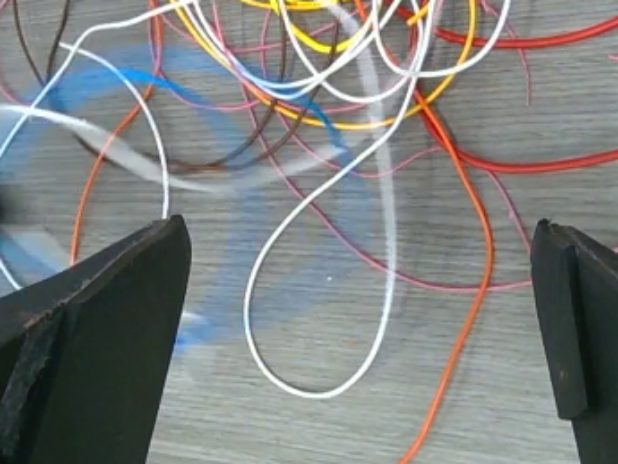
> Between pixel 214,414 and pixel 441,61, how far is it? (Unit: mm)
174 mm or so.
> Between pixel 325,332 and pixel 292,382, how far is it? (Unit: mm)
25 mm or so.
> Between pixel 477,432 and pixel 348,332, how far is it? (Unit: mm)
60 mm or so.
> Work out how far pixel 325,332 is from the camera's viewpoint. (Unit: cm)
Close to 28.3 cm.
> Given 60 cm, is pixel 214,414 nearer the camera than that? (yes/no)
Yes.
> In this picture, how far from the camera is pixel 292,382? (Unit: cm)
About 29.1 cm.
